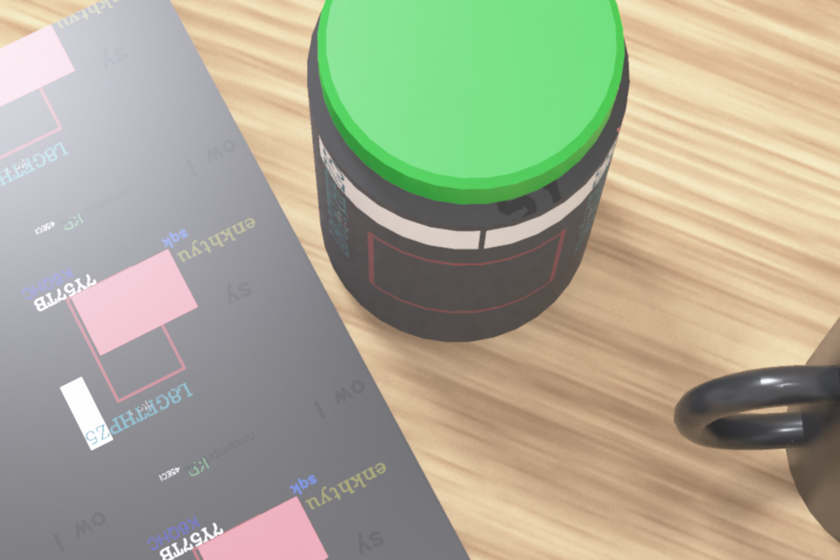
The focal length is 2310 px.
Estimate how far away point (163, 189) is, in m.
0.64
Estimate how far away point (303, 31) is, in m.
0.67
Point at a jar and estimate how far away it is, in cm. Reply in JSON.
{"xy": [463, 153], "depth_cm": 51.7}
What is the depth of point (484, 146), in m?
0.52
